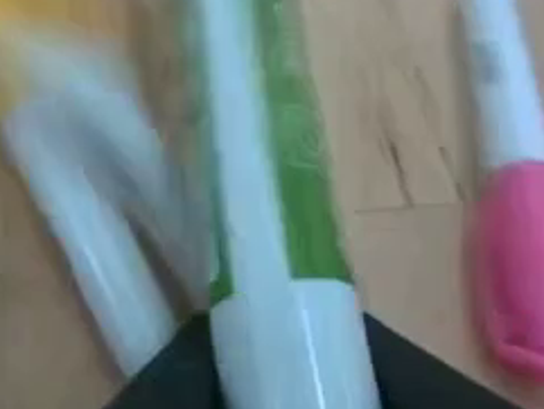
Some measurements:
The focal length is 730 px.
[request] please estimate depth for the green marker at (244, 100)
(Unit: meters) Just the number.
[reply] 0.096
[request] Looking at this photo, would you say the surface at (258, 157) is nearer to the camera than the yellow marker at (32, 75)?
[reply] Yes
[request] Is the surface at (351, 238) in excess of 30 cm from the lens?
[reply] No
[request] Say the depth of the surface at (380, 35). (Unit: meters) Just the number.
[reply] 0.152
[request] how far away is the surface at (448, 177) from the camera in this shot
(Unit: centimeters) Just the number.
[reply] 13.8
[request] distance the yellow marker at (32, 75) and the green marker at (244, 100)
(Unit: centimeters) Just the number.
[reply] 4.3
